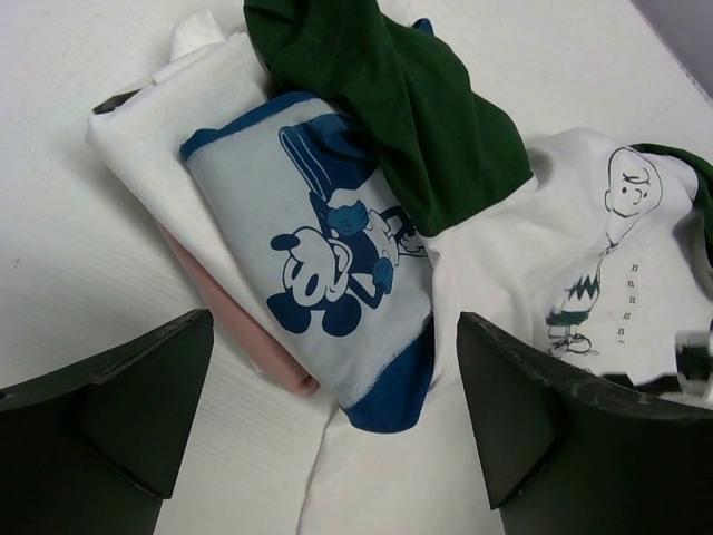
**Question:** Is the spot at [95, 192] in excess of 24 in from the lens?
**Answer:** Nope.

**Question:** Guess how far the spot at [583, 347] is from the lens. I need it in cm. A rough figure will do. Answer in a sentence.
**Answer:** Seen from the camera, the spot at [583, 347] lies at a depth of 45 cm.

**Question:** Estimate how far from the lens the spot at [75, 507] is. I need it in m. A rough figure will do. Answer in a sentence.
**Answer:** The spot at [75, 507] has a depth from the camera of 0.08 m.

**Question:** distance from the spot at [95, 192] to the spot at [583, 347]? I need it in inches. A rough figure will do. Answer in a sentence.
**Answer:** The actual distance between the spot at [95, 192] and the spot at [583, 347] is close to 18 in.

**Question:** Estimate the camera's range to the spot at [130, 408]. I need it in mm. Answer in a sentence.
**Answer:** Relative to the camera, the spot at [130, 408] sits at a depth of 96 mm.

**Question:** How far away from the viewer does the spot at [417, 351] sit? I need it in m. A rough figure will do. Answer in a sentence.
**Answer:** Relative to the camera, the spot at [417, 351] sits at a depth of 0.28 m.

